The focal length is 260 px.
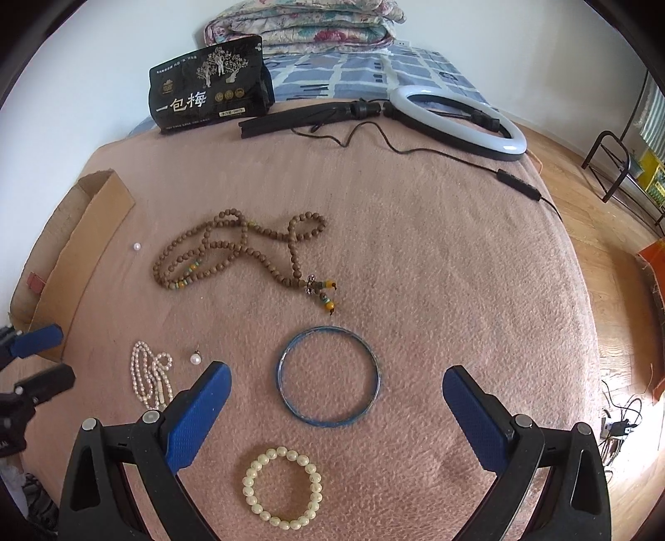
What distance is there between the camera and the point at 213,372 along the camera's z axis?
3.78 inches

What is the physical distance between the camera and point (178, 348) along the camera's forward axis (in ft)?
0.577

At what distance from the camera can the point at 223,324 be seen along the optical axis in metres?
0.184

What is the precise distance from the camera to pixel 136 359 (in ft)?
0.557

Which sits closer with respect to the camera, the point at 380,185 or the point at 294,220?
the point at 294,220

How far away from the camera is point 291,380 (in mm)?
165

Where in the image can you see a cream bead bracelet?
[249, 486]

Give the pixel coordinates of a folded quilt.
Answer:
[304, 20]

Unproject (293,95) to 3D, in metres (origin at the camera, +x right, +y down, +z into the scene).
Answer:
(-0.084, -0.397, 0.412)

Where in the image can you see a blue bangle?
[279,376]

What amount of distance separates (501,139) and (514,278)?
23.0 cm

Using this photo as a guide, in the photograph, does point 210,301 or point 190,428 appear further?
point 210,301

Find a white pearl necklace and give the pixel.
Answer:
(149,378)

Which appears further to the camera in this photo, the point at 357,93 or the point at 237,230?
the point at 357,93

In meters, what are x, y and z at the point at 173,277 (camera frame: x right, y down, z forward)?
(-0.151, -0.011, 0.206)

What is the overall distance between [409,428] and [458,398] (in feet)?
0.250

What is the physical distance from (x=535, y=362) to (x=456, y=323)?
0.279 feet

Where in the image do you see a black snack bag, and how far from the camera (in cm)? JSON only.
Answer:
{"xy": [208, 87], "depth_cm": 29.2}

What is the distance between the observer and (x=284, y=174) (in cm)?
26.3

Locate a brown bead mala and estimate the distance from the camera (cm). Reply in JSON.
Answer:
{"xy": [232, 254], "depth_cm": 20.9}

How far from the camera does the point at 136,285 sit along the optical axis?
0.204 m

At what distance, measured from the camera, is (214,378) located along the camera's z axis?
93mm

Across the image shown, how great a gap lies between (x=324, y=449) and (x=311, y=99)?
0.495m
